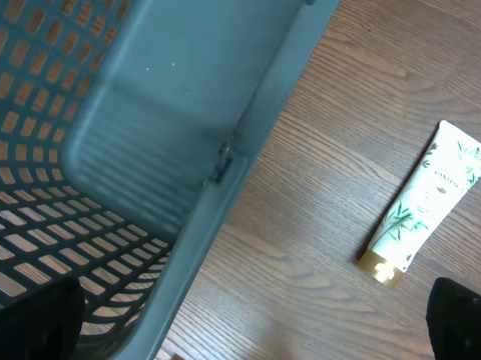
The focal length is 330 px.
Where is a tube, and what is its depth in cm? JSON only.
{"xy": [457, 159], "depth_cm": 39.0}
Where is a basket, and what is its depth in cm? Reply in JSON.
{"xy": [107, 99], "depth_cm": 46.3}
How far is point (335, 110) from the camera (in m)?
0.427
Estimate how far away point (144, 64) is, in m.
0.457
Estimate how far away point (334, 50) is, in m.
0.430
